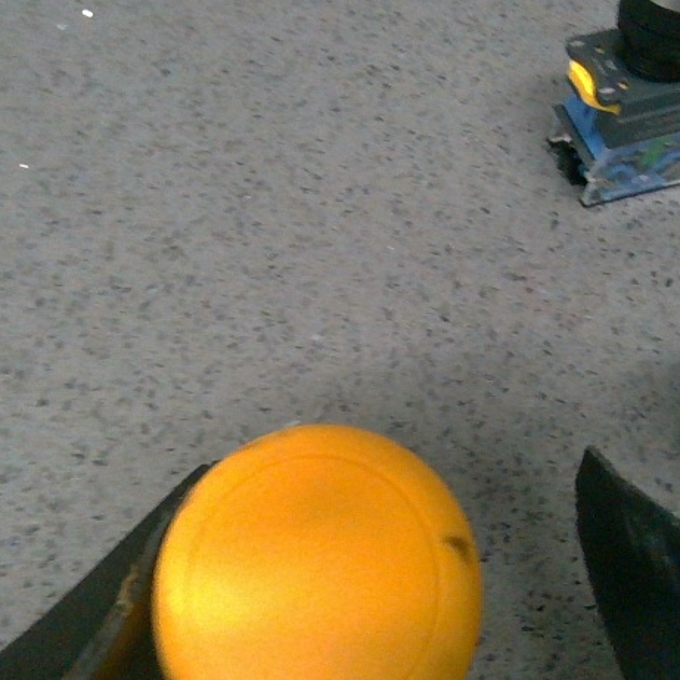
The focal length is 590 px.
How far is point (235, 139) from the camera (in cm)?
20.5
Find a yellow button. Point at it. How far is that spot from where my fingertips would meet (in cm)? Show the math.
Where the fingertips would meet: at (388, 474), depth ≈ 10.2 cm
Yellow button: at (314, 562), depth ≈ 6.6 cm
Forward = object depth - fingertip depth = 6.6 - 10.2 = -3.6 cm
Right of the fingertips ≈ -1.1 cm
Down from the fingertips ≈ 0.2 cm
Straight-line distance = √(forward² + right² + down²) = √((-3.6)² + (-1.1)² + 0.2²) = 3.8 cm
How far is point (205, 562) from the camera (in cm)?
6.7
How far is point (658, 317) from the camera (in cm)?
16.1
